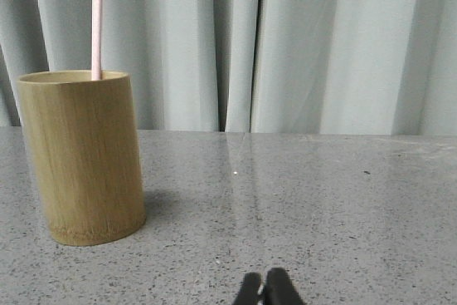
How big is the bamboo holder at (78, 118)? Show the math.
Physical span ≈ 14.7 cm
Edges: (72, 71), (94, 244)
Apparent span = √((94 - 72)² + (244 - 71)²) = 174 px
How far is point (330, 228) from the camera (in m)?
0.361
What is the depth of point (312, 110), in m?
0.698
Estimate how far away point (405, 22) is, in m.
0.606
